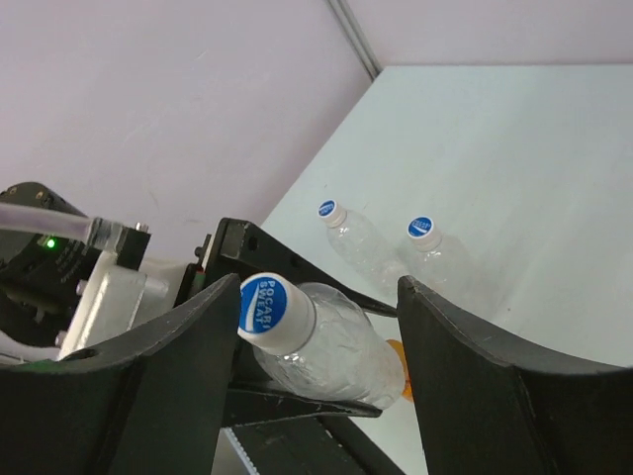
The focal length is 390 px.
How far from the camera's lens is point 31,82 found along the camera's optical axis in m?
0.625

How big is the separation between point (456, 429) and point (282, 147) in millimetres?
919

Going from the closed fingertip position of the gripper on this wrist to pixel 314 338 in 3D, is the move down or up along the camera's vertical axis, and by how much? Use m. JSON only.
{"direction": "down", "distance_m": 0.028}

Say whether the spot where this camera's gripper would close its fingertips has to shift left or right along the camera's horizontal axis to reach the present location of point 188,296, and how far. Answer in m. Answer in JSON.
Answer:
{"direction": "left", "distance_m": 0.065}

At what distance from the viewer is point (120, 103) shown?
28.06 inches

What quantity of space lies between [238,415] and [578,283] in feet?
1.500

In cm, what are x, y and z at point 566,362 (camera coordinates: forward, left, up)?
(6.7, -4.3, -2.2)

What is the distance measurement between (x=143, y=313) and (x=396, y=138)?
75.1 cm

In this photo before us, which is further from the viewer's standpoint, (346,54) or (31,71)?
(346,54)

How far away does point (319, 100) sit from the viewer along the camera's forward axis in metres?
0.975

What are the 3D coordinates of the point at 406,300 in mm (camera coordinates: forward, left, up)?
(132, -29, -21)

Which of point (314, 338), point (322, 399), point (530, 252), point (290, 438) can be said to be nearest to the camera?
point (314, 338)

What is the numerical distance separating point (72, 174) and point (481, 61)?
831mm

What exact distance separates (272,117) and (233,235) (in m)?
0.771

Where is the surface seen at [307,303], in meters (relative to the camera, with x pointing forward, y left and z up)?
(0.170, 0.006, -0.028)

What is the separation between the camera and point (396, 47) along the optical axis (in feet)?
3.005

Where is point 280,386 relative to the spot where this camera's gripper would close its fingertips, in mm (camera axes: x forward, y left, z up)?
(77, 23, -69)

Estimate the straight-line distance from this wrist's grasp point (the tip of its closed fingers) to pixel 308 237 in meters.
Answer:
0.655

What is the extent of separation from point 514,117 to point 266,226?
55.4 centimetres

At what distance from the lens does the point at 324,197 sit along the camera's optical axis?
0.845 m

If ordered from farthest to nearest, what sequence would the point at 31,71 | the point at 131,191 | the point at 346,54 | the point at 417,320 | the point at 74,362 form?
the point at 346,54 > the point at 131,191 > the point at 31,71 > the point at 417,320 > the point at 74,362

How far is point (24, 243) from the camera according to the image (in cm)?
17.8

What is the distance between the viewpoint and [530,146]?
62.0cm

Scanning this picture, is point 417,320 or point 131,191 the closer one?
point 417,320

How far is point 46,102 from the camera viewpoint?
646 mm

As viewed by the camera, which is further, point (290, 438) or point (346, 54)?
point (346, 54)

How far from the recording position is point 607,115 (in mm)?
574
